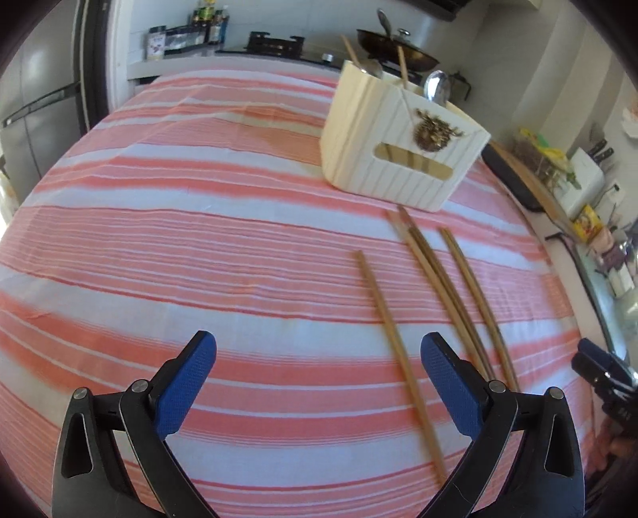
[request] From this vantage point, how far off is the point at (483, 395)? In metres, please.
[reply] Approx. 0.058 metres.
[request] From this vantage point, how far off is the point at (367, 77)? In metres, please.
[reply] Approx. 0.161 metres.
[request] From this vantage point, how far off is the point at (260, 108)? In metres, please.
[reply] Approx. 0.339 metres.
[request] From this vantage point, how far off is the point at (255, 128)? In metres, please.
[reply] Approx. 0.293 metres.
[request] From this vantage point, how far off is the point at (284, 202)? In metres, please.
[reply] Approx. 0.218 metres.
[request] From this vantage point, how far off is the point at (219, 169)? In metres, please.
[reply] Approx. 0.225 metres.
